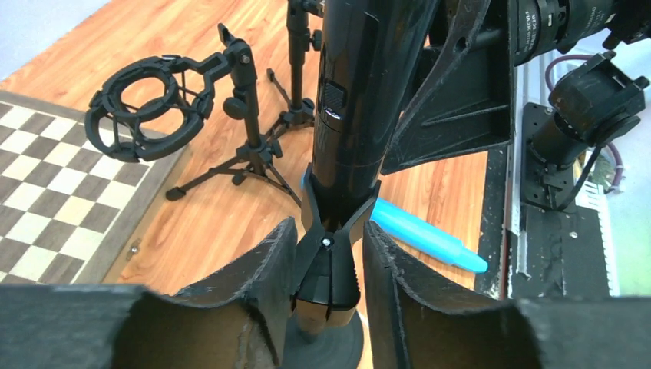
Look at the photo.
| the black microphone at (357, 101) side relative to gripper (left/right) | Right |
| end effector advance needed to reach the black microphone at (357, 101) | 20 mm |
